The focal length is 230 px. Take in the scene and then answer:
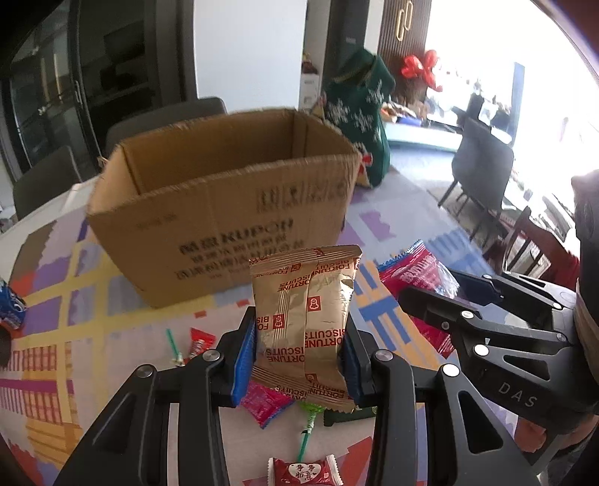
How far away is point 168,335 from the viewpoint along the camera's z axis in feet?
0.705

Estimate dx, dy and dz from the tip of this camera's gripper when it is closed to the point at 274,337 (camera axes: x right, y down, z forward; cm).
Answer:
(-1.0, 0.3, -3.1)

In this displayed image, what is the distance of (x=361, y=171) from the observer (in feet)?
1.197

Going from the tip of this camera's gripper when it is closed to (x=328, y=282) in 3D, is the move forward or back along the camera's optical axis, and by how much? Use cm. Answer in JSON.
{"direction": "back", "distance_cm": 2.4}

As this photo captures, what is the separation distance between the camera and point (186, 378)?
0.063 m

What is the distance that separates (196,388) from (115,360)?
23.1cm

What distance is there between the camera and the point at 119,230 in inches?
5.36

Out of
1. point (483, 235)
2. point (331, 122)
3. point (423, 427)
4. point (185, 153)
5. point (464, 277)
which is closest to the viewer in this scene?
point (464, 277)

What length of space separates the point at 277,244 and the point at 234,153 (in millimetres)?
147

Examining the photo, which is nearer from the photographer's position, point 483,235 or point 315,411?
point 315,411

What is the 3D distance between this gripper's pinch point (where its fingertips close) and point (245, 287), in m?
0.145

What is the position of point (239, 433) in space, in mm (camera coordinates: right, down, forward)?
(-53, 167, 161)

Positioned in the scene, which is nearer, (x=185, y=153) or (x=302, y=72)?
(x=185, y=153)

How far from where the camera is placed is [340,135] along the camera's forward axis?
0.199 m

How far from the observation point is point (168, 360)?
0.649 ft

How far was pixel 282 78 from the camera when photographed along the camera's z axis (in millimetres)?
1053

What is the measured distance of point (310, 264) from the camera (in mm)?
116

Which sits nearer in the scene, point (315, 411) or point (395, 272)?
point (395, 272)

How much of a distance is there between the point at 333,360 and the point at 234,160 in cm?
27.5

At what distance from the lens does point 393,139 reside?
2053 mm

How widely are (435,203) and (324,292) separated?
0.423 m

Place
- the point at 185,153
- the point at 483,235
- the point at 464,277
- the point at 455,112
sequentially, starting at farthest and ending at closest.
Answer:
the point at 455,112
the point at 483,235
the point at 185,153
the point at 464,277

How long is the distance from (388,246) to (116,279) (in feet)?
1.302

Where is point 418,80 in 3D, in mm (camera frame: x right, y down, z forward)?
(1346, -1933, 1731)

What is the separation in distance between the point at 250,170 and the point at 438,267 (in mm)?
149

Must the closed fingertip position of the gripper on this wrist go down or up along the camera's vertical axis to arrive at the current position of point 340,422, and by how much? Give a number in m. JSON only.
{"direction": "down", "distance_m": 0.125}

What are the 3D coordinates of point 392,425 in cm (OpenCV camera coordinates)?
(2.6, 4.6, 4.5)
